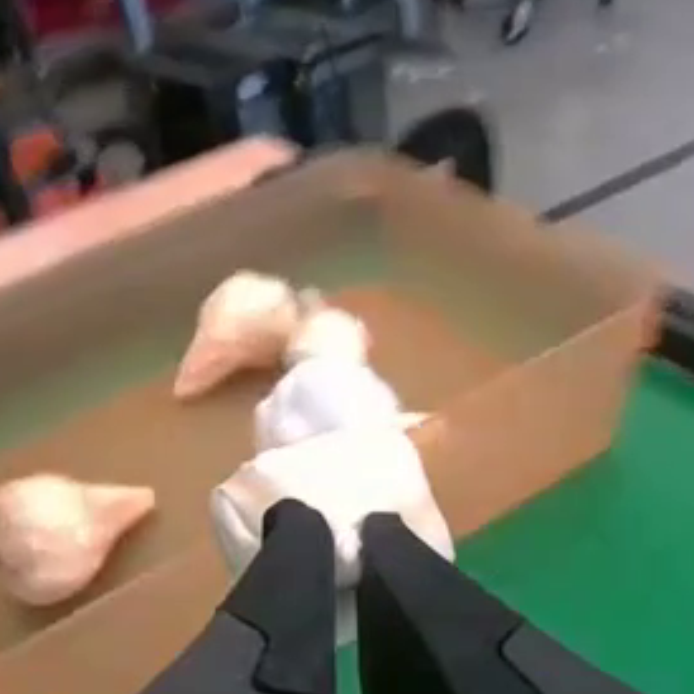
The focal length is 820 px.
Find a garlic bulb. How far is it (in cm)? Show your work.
Position in the image: (54, 520)
Opposite edges: (9, 481), (104, 561)
Apparent size = √((104 − 9)² + (561 − 481)²) = 124 px
True size ≈ 4.3 cm
Depth = focal length × true size / apparent size = 820 × 4.3 / 124 = 28.4 cm
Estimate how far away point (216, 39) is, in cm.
213.4
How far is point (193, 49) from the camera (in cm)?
210.7
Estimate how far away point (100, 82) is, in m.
3.327
